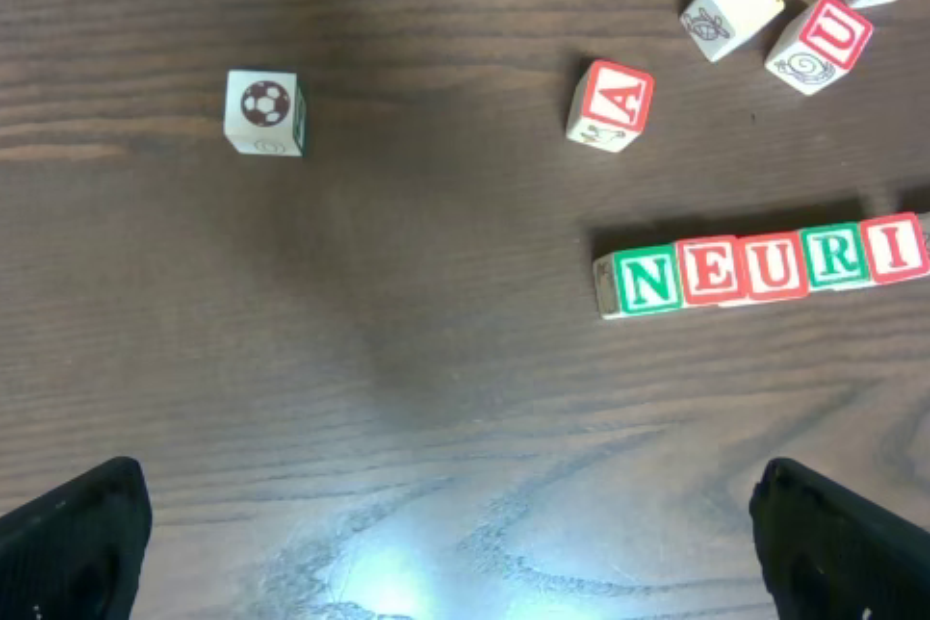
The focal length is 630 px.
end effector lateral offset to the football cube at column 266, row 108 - Left by 8cm
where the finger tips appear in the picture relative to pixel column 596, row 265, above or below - Below
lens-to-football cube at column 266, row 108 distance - 28cm
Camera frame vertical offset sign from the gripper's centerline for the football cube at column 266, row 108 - Up
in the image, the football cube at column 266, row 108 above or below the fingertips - Above
